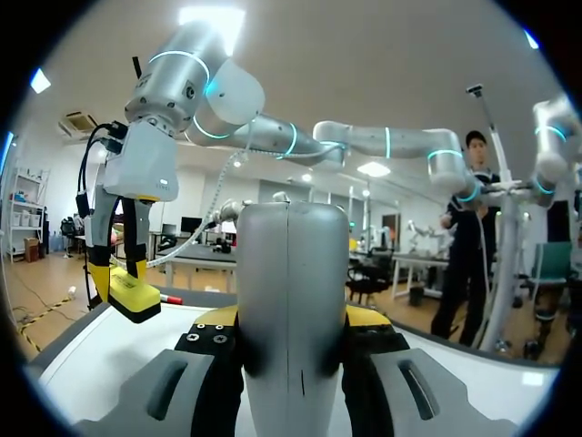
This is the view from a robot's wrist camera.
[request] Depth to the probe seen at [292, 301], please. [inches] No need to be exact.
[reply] 3 in
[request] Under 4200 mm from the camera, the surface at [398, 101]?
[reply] Yes
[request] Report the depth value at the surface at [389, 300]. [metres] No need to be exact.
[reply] 2.79 m
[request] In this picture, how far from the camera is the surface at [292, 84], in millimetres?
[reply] 1817 mm
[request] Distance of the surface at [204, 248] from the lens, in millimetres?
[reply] 1791 mm
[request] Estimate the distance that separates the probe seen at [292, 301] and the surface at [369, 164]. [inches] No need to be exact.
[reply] 172 in
